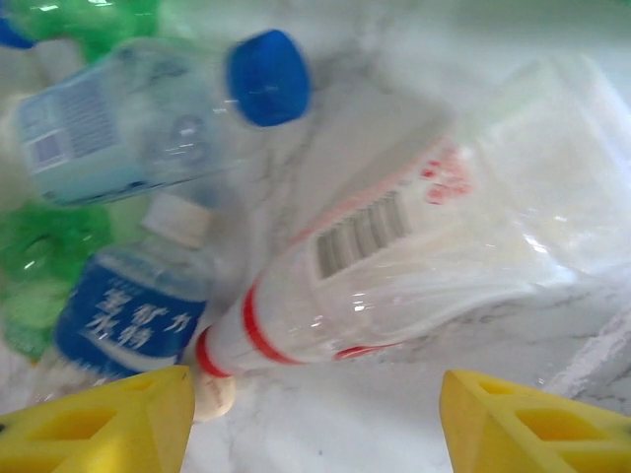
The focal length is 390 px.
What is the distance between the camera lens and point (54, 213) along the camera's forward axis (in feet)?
0.698

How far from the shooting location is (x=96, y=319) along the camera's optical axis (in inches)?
6.73

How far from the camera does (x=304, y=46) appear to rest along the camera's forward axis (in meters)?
0.166

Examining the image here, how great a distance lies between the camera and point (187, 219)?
19.3 cm

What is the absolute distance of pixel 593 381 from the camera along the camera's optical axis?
14.4 cm

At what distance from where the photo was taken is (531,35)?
0.127 meters

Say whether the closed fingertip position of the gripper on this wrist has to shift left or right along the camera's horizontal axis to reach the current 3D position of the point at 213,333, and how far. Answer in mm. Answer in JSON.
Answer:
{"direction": "left", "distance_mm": 50}

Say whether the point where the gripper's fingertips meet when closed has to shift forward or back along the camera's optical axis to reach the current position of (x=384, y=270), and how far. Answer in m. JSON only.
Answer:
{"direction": "forward", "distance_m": 0.020}

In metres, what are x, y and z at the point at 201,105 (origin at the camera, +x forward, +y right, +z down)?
(0.147, -0.043, -0.051)

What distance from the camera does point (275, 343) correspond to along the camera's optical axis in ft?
0.494

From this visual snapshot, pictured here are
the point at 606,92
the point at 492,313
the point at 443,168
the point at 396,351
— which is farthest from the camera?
the point at 396,351

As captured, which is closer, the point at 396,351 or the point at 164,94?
the point at 164,94

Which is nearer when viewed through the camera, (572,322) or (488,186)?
(488,186)

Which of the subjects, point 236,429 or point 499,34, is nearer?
point 499,34

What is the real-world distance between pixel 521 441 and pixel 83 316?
177mm

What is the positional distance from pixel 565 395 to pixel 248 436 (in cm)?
18.1

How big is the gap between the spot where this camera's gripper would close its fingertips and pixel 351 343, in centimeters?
4.1

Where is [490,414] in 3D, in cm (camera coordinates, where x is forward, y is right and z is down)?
(6.9, 3.2, 3.1)

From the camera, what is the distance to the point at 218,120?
0.501ft

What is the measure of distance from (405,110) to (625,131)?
0.285ft

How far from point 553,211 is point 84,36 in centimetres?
19.3

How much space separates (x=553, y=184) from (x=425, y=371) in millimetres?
118

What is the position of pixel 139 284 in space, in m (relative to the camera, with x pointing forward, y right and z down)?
(0.173, -0.079, 0.020)

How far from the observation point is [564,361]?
147 mm

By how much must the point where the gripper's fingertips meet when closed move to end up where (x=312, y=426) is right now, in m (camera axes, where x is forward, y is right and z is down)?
(0.124, -0.002, 0.069)

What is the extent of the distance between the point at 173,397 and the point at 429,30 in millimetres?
145

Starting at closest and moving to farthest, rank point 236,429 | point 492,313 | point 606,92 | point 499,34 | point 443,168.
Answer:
point 606,92, point 443,168, point 499,34, point 492,313, point 236,429
